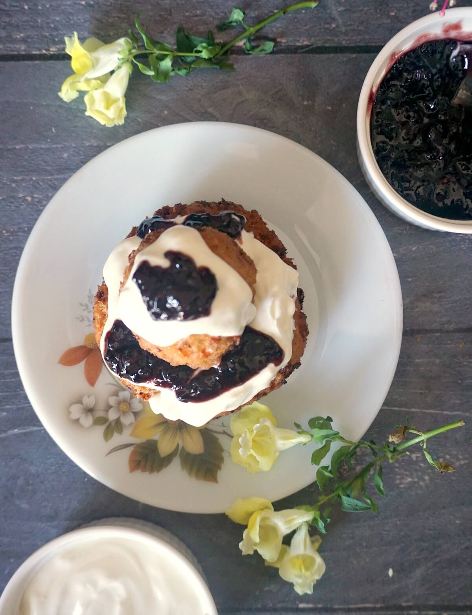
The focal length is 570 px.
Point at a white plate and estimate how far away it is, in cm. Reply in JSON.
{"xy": [307, 236], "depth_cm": 26.4}
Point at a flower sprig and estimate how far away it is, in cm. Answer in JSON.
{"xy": [331, 493], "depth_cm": 27.6}
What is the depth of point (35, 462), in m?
0.285
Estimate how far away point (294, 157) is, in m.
0.250
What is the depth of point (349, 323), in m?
0.260
